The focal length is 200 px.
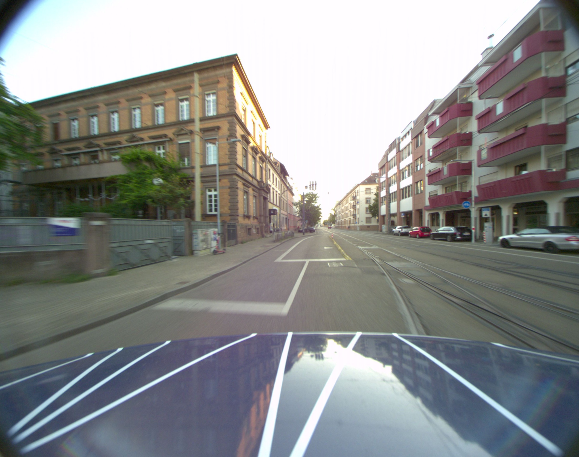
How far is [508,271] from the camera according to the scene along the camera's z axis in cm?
700

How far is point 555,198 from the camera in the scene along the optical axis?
12.6 m

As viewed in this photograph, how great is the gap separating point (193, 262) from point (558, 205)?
2144cm

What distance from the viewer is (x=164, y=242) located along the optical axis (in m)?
8.89

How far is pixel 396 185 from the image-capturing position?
37.8m

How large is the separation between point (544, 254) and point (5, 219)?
139 ft

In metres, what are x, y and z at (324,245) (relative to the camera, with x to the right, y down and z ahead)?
(2.87, 1.29, 17.53)

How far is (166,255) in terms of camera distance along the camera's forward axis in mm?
8967

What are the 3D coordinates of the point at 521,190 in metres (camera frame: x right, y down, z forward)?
(15.18, -2.68, 13.35)

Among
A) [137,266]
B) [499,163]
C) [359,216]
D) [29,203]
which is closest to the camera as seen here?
[137,266]

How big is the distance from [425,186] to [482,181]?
9467 millimetres

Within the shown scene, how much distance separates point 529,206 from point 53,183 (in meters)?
42.5

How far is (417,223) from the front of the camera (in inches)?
1200

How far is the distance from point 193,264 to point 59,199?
1013 inches

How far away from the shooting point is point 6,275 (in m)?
5.24

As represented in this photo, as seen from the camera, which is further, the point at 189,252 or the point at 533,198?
the point at 533,198

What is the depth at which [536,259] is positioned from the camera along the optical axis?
9.09 meters

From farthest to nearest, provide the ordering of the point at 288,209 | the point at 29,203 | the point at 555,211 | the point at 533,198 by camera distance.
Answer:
the point at 288,209
the point at 29,203
the point at 533,198
the point at 555,211

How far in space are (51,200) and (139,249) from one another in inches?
792

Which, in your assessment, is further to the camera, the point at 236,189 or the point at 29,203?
the point at 29,203

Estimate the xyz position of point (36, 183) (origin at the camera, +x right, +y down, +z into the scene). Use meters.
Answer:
(-23.39, -4.33, 18.71)

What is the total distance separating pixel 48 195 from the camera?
74.4ft

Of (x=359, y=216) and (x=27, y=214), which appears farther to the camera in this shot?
(x=359, y=216)
